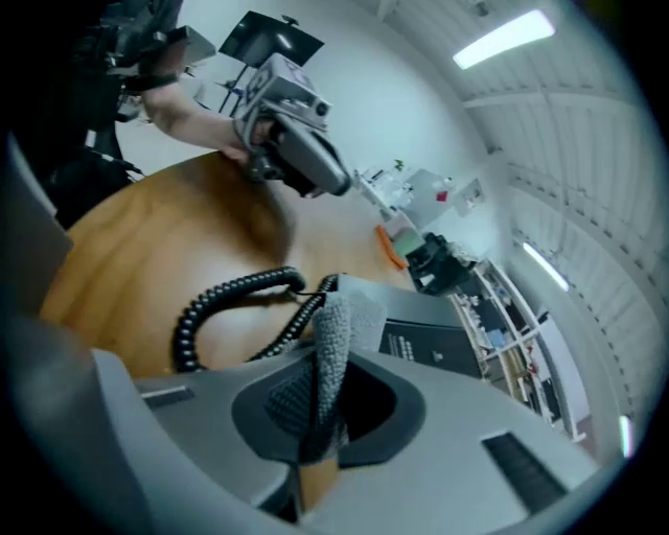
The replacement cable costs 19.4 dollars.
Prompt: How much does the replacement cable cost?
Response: The replacement cable costs 19.4 dollars.

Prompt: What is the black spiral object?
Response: a coiled cord

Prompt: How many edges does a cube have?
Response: 12 edges

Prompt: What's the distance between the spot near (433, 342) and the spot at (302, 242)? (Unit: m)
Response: Approximately 0.201 metres.

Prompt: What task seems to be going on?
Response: handling objects on a table

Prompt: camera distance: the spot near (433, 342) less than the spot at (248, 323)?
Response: No.

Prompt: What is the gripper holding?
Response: The gripper is holding a piece of grey, textured fabric.

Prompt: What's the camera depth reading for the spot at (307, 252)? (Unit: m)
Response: Approximately 0.207 metres.

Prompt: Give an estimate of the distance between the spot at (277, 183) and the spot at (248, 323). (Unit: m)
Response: Approximately 0.246 metres.

